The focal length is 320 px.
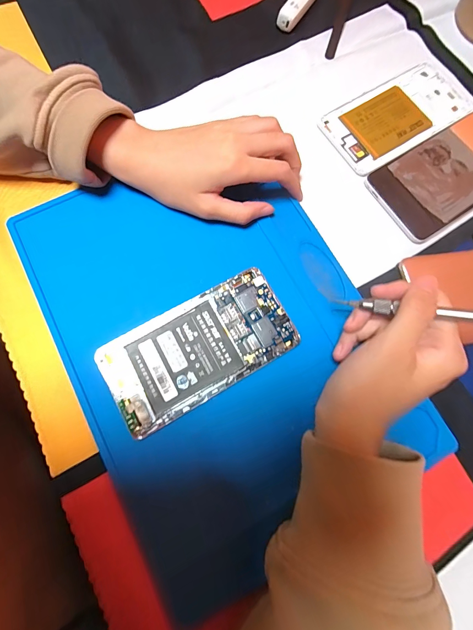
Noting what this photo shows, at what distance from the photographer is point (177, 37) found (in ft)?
0.947

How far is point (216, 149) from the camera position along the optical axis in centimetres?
22.6

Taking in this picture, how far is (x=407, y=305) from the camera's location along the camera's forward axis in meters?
0.196

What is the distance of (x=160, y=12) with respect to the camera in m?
0.293

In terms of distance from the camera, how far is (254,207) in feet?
0.820

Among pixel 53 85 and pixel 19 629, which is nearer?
pixel 53 85

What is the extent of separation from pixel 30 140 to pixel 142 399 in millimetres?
202

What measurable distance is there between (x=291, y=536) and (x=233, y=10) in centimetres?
46.8

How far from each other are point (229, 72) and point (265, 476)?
35.6cm

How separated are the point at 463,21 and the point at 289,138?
285 millimetres

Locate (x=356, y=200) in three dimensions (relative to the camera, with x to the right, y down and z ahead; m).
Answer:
(0.107, -0.106, 0.283)

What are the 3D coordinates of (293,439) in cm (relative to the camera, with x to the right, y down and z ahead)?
(4.0, 8.8, 24.5)

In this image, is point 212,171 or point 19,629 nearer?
point 212,171

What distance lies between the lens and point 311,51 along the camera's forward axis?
30.4 cm

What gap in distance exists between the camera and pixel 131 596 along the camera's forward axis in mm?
227

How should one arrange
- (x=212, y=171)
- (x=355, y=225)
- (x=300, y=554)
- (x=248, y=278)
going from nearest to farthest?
(x=300, y=554) < (x=212, y=171) < (x=248, y=278) < (x=355, y=225)

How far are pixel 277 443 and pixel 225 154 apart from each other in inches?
8.49

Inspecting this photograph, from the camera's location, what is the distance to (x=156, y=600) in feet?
0.745

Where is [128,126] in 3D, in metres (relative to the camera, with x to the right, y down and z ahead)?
(-0.086, -0.151, 0.231)

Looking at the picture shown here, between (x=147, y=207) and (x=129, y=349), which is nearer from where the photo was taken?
(x=129, y=349)

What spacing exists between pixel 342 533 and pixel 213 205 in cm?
22.2

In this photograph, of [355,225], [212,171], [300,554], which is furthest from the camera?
[355,225]

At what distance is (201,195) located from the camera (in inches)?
9.31
